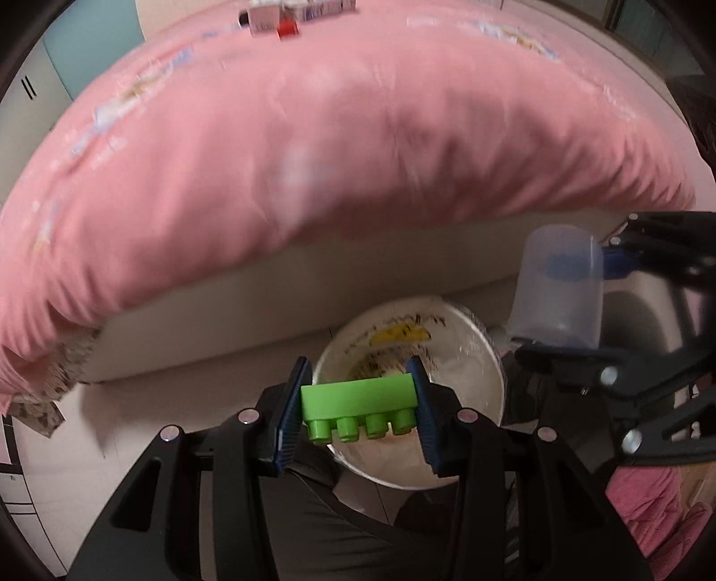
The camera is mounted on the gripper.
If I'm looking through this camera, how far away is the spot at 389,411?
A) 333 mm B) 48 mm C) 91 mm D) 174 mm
C) 91 mm
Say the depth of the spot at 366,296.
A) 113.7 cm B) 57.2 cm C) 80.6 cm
B) 57.2 cm
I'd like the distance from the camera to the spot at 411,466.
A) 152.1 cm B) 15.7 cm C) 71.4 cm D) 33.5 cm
D) 33.5 cm
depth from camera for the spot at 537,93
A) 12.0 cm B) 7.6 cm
A) 12.0 cm
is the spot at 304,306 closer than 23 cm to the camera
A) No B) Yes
A) No
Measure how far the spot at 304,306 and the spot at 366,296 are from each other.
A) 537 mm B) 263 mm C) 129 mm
C) 129 mm
